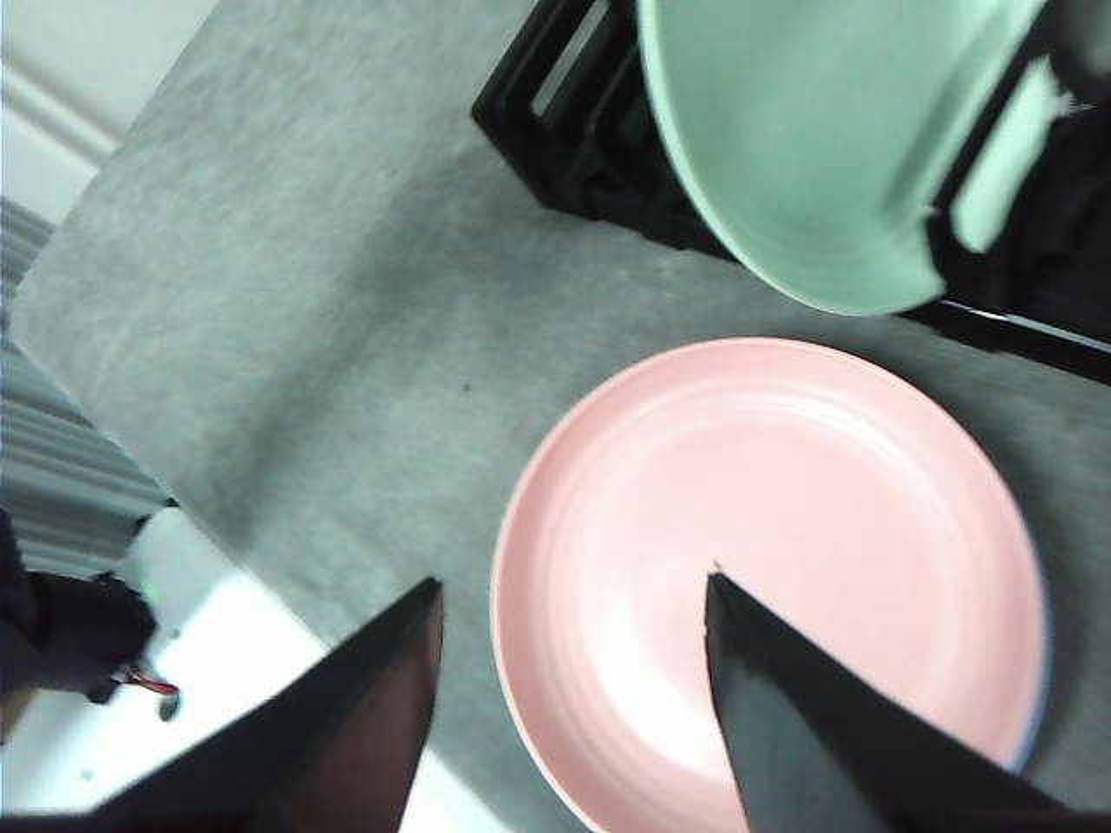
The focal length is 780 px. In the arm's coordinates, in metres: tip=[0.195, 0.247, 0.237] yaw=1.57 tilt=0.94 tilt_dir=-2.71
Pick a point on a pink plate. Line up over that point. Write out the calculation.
Pink plate: pixel (782, 554)
Going straight down, the gripper lands at: (852, 718)
Offset right in the picture: about -0.016 m
Offset up in the picture: about 0.062 m
Picture right, in the arm's axes = (cos(yaw), sin(yaw)) = (cos(1.57), sin(1.57)) = (0.001, 1.000)
Picture up, in the arm's axes = (-sin(yaw), cos(yaw)) = (-1.000, 0.001)
Move = offset right * picture right + offset up * picture up = -0.016 * (0.001, 1.000) + 0.062 * (-1.000, 0.001) = (-0.062, -0.016) m
Target = tip + move = (0.195, 0.247) + (-0.062, -0.016) = (0.133, 0.231) m
Distance to move = sqrt((-0.062)^2 + (-0.016)^2) = 0.064 m
Lined up before moving (within 0.02 m)? 0.064 >= 0.02, so no
